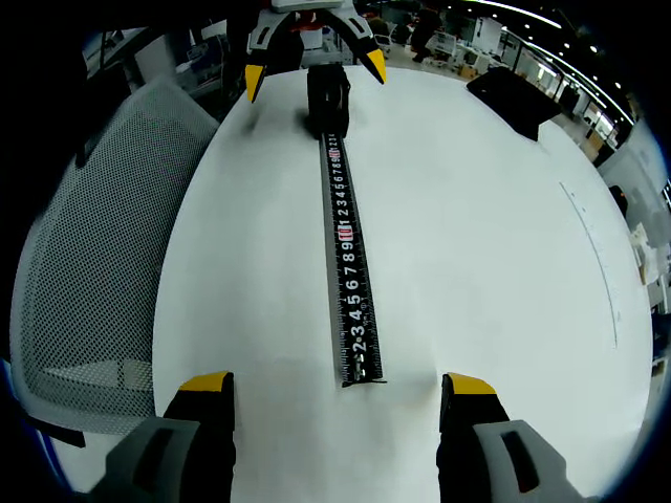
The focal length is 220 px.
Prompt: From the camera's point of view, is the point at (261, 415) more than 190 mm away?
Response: Nope

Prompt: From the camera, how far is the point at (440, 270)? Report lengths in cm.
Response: From the viewpoint of this photo, the point at (440, 270) is 16.0 cm away.

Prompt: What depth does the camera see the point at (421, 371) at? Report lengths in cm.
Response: From the lens, the point at (421, 371) is about 13.1 cm away.

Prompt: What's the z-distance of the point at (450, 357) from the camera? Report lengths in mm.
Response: The point at (450, 357) appears at a camera distance of 133 mm.

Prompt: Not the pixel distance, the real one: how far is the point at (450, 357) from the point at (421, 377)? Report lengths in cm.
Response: As the crow flies, the point at (450, 357) to the point at (421, 377) is 2.5 cm.

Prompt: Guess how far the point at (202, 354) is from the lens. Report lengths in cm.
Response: The z-distance from the camera to the point at (202, 354) is 13.9 cm.

